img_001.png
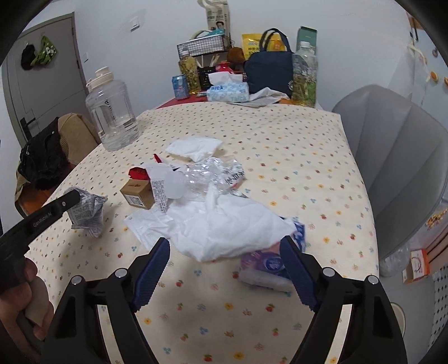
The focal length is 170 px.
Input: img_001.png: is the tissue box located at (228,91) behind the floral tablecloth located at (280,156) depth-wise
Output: Yes.
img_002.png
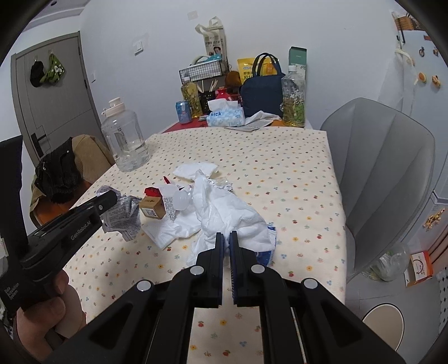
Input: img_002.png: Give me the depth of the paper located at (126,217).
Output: Approximately 0.20 m.
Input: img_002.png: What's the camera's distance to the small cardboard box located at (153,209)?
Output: Approximately 0.28 m.
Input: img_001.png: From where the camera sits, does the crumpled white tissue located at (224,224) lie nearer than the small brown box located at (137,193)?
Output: Yes.
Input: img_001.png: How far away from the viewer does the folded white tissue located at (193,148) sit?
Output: Approximately 0.28 m.
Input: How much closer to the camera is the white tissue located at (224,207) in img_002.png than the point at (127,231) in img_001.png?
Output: 0.06 m.
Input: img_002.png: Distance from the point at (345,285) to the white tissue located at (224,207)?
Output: Approximately 0.19 m.
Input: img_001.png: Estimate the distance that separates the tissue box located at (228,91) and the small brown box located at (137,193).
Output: Approximately 0.45 m.
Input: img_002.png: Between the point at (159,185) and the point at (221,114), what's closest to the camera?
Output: The point at (159,185).
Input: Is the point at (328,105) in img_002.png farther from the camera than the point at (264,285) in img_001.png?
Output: Yes.
